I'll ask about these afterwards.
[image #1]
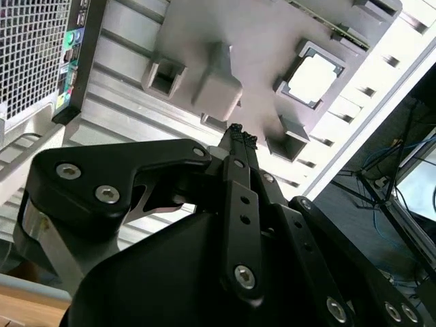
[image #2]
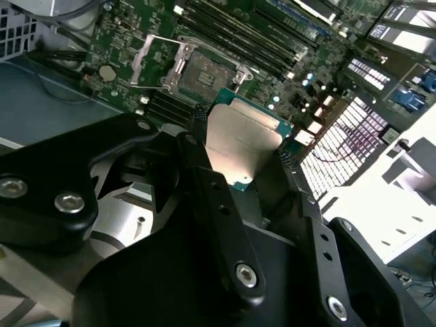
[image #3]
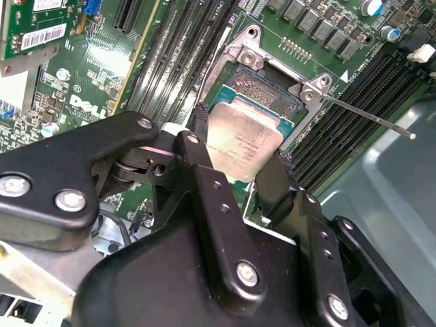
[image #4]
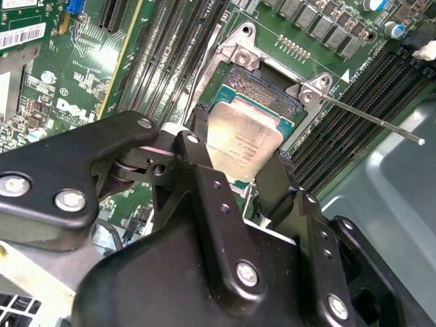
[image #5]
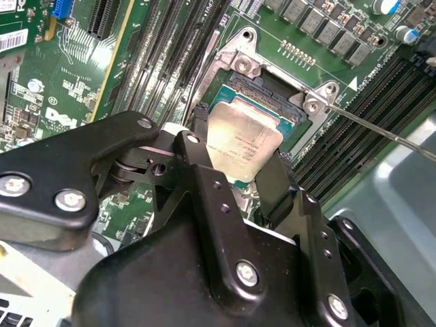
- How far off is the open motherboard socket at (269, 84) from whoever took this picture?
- 151 mm.
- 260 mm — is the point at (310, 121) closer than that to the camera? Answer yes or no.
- Yes.
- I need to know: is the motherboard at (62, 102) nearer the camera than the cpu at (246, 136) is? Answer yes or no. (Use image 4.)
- No.
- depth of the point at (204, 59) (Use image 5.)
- 145 mm.
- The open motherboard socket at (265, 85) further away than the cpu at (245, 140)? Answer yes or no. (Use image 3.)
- Yes.
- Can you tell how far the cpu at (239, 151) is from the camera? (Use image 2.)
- 149 mm.
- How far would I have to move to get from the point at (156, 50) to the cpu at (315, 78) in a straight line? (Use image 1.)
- 180 mm.
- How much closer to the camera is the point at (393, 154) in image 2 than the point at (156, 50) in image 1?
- 71 mm.
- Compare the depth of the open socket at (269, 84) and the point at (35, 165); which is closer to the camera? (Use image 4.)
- The point at (35, 165).
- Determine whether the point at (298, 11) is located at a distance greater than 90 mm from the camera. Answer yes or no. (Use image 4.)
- Yes.
